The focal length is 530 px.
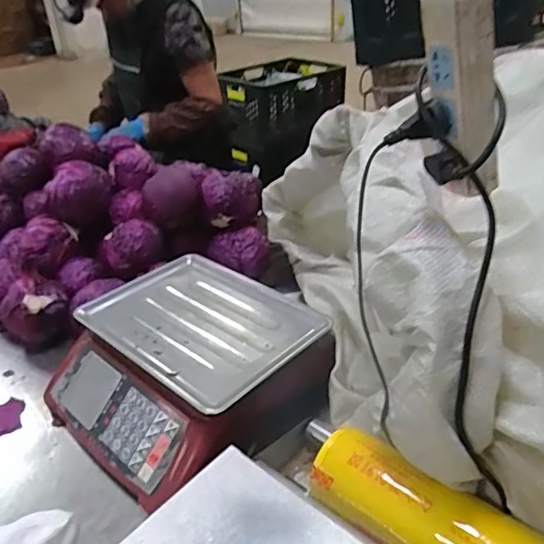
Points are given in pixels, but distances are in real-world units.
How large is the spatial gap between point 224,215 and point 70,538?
616 millimetres

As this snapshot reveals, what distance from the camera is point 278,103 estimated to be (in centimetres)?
258.8

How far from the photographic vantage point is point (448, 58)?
44.3cm

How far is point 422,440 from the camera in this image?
48.2 cm

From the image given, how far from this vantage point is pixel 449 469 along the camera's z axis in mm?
486

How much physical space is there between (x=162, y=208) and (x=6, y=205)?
13.59 inches

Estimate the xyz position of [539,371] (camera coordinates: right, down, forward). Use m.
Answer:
(0.231, 0.085, 0.461)

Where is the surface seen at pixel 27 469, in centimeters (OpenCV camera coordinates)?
(-33.1, 26.7, 72.5)

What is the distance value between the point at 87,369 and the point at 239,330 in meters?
0.225

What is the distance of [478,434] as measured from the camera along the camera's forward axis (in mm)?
470

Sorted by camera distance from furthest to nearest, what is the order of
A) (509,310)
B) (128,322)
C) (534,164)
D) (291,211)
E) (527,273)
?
(291,211) → (128,322) → (534,164) → (527,273) → (509,310)

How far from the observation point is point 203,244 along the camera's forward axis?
3.502 feet

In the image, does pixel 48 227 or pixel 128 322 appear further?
pixel 48 227

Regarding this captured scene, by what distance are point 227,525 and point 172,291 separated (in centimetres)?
43.8

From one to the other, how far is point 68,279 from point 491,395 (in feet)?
2.584

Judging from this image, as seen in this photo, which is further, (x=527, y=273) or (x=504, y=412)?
(x=527, y=273)

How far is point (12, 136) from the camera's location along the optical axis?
5.313 ft

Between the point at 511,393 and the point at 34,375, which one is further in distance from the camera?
the point at 34,375

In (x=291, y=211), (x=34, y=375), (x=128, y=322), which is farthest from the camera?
(x=291, y=211)

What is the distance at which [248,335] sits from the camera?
0.775m

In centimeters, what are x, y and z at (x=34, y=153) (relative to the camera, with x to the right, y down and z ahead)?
(-49.2, -24.6, 110.6)

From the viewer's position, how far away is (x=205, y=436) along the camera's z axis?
65.5 centimetres

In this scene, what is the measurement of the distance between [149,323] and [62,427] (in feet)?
0.621
